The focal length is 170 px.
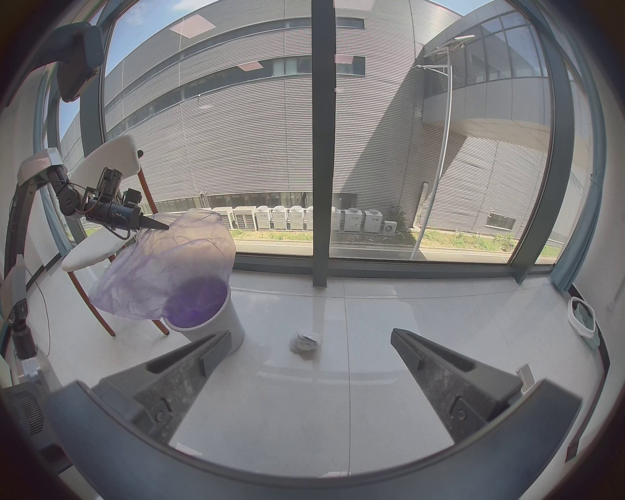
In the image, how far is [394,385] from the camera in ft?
1.363

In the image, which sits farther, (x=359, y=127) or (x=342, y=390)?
(x=359, y=127)

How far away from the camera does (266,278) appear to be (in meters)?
0.836

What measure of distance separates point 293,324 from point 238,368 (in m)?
0.260

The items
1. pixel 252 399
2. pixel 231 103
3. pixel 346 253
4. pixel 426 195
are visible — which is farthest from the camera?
pixel 346 253

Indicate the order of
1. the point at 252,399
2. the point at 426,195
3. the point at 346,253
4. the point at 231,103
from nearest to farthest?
1. the point at 252,399
2. the point at 231,103
3. the point at 426,195
4. the point at 346,253

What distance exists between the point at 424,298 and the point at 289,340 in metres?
0.646

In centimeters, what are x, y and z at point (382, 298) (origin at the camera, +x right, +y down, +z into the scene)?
(32.5, 22.0, 72.1)

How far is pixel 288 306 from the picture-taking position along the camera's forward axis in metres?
0.699

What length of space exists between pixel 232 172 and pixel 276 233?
14.35 inches

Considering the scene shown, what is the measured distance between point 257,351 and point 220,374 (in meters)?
0.153

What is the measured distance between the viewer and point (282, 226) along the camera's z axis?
82.2cm

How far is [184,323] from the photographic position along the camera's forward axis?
0.442m

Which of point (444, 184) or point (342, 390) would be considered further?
point (444, 184)

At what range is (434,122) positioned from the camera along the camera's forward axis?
0.483 m

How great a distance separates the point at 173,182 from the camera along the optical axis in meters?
0.722

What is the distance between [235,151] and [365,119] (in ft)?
1.788

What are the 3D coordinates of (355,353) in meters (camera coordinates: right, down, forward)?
(0.154, 0.360, 0.523)

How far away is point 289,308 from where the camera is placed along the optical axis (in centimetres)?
69.4

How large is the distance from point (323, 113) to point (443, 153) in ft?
1.797

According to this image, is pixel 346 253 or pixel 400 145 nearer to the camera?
pixel 400 145

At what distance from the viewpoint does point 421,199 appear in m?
0.672

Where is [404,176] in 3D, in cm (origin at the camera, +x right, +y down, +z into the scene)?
(40.0, -31.4, 63.0)
